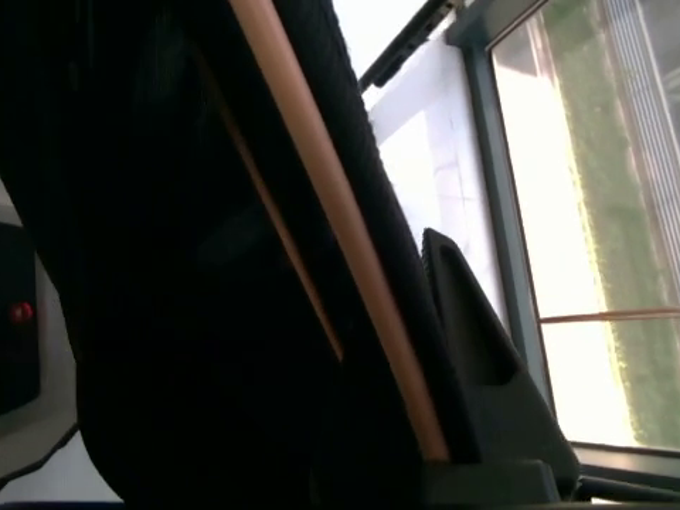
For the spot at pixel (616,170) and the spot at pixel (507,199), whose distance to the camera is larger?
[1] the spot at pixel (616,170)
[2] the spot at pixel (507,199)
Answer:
2
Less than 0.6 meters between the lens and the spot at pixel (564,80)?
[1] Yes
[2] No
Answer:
2
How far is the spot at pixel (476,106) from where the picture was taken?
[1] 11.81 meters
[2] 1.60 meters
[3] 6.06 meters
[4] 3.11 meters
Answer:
2
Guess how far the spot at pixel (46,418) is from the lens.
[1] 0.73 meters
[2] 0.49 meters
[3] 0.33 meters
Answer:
1
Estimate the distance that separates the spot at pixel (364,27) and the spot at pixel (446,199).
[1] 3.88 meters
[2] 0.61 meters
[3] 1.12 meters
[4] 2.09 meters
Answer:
2
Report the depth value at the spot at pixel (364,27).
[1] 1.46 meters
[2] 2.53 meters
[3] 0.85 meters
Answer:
1
